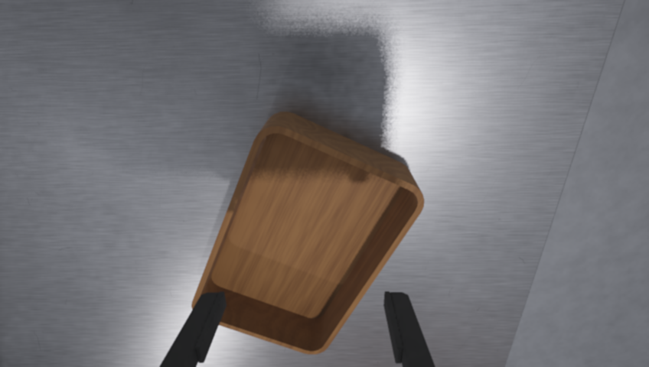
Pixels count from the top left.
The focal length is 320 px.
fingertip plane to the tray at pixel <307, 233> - 8 centimeters
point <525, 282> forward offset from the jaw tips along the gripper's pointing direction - 8 centimeters
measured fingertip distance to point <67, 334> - 25 centimeters
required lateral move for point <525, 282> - right
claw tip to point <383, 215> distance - 9 centimeters
